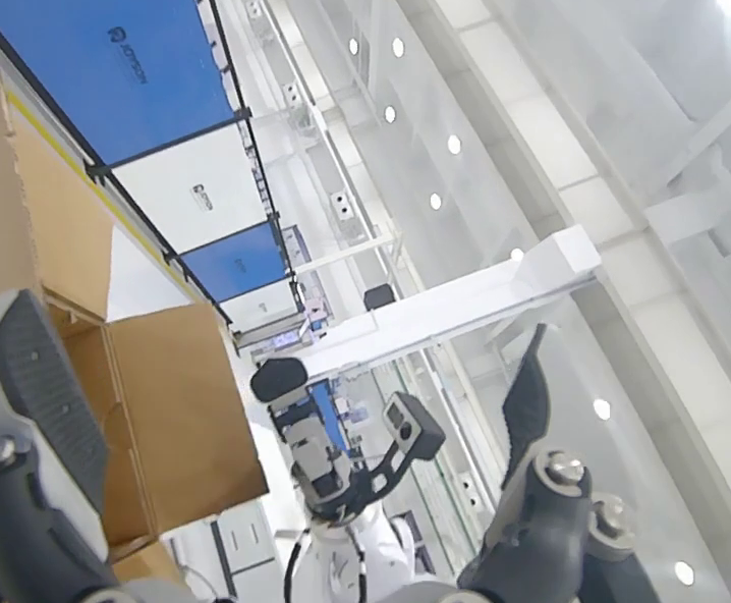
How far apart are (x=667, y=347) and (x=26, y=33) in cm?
536.1

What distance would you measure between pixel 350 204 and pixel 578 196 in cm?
316.3

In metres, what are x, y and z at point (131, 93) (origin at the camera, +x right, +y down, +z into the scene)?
(-1.302, -1.181, 2.556)

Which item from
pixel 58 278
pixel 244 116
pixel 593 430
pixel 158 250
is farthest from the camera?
pixel 158 250

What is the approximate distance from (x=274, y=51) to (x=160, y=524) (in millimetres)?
7861

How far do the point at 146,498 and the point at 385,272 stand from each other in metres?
7.071

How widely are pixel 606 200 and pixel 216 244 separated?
3814 millimetres

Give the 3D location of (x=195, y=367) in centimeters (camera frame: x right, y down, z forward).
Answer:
(-18.0, 7.1, 50.3)

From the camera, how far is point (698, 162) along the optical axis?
4.482 metres

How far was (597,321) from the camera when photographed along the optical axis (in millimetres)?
5490

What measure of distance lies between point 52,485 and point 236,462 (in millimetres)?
439

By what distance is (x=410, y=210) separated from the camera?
7.264 meters

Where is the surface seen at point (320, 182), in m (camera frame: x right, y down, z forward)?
(-0.659, -1.756, 7.190)

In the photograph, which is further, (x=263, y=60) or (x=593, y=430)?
(x=263, y=60)

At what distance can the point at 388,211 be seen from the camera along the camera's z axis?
24.080 ft

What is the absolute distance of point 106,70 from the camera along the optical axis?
7.747ft

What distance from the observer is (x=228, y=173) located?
3.483 metres

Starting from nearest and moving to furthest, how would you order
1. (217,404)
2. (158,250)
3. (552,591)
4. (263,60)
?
(552,591)
(217,404)
(158,250)
(263,60)

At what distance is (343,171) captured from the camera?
23.904 feet

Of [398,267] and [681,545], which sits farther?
[398,267]

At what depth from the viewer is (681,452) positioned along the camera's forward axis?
497.2 cm

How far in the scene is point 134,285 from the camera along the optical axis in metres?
3.120

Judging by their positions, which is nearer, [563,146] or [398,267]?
[563,146]
